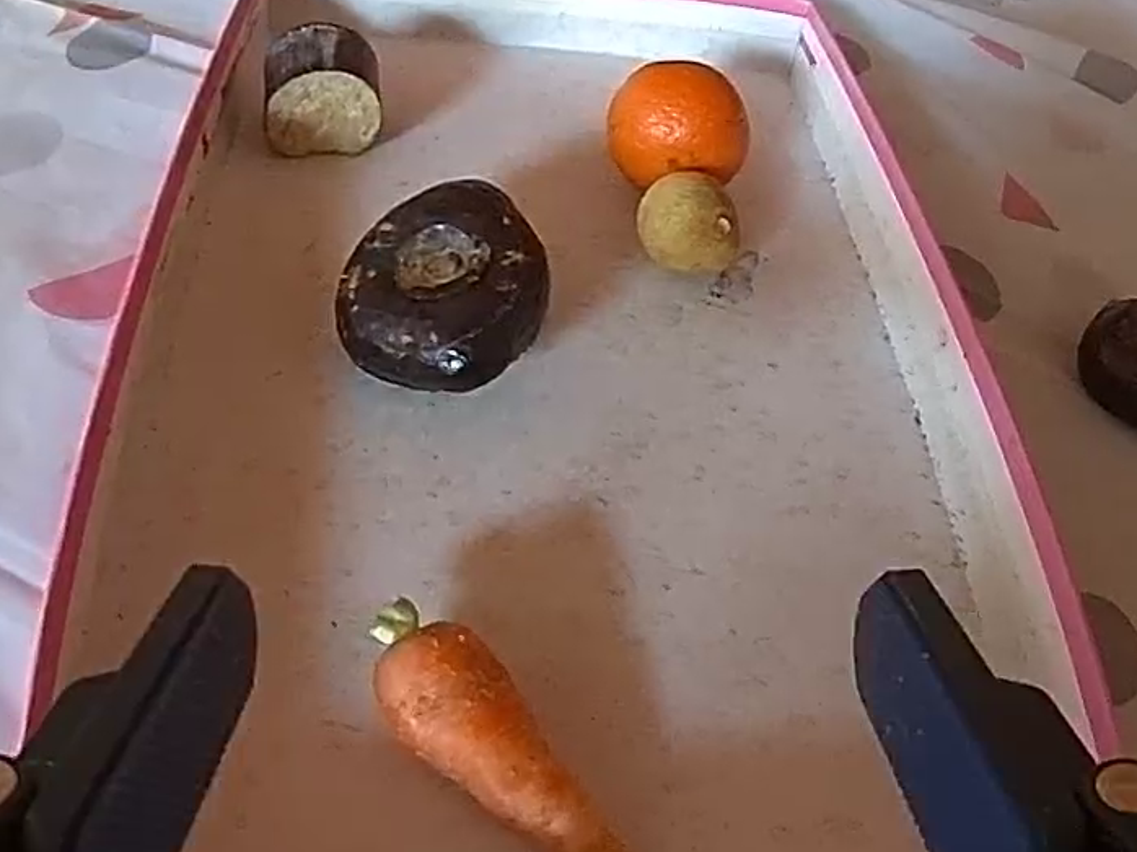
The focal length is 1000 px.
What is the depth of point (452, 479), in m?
0.208
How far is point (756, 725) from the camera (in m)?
0.179
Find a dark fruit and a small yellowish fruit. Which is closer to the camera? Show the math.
Dark fruit: pixel (447, 284), depth ≈ 21.0 cm
Small yellowish fruit: pixel (691, 232), depth ≈ 24.6 cm
Comparison: 21.0 < 24.6
Closer: dark fruit
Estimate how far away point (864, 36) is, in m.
0.372
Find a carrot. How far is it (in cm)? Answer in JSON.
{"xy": [447, 696], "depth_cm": 15.6}
